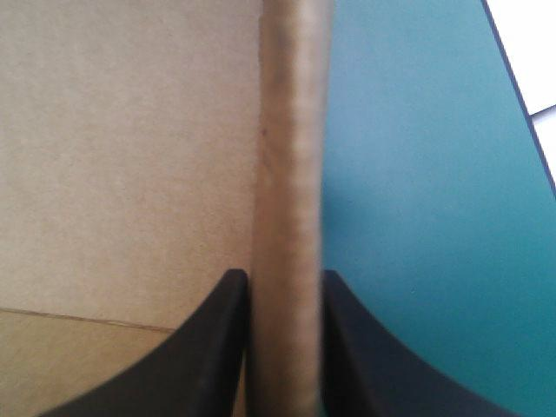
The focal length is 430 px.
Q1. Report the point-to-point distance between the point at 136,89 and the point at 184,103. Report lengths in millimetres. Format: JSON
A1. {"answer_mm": 21}

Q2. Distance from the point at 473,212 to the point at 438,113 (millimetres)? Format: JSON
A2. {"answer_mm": 47}

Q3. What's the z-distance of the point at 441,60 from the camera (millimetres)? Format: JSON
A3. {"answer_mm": 186}

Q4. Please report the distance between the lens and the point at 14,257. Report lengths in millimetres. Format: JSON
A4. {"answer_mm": 196}

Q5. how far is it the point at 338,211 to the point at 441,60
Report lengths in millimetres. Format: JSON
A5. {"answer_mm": 79}

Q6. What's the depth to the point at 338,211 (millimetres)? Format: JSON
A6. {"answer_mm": 193}

